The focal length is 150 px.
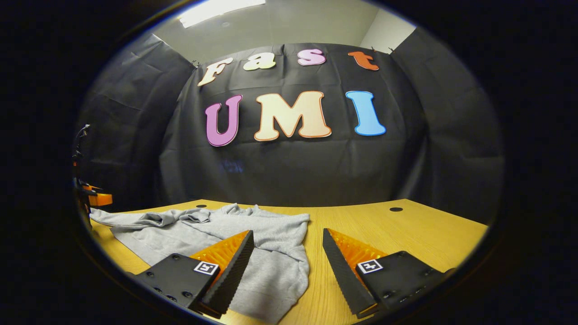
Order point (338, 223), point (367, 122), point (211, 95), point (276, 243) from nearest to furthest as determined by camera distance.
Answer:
point (276, 243), point (338, 223), point (367, 122), point (211, 95)

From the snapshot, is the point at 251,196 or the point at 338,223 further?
the point at 251,196

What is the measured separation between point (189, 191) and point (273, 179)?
0.583 m

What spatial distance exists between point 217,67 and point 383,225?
1444 mm

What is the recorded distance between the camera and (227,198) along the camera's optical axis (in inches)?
28.30

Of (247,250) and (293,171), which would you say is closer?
(247,250)

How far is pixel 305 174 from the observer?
2.099 feet

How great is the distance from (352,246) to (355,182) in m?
0.564

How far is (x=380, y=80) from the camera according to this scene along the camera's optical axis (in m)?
0.595

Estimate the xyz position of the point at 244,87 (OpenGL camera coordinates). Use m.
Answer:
(-0.269, 0.530, -0.714)

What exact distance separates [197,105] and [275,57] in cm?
65.1

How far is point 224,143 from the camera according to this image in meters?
0.706

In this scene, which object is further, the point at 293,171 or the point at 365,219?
the point at 293,171

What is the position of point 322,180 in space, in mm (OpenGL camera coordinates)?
(141, -72, -629)

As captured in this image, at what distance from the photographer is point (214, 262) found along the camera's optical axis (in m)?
0.070

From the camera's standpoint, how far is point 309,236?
0.333 metres

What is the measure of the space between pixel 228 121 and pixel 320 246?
0.774 meters

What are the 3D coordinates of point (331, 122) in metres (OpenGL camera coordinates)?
(0.193, 0.235, -0.630)

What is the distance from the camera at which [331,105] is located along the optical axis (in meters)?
0.638

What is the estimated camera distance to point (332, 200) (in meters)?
0.624

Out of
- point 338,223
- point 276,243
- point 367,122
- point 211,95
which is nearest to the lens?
point 276,243

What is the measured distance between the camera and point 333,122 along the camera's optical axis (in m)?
0.629

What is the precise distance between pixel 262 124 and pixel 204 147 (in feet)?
1.256
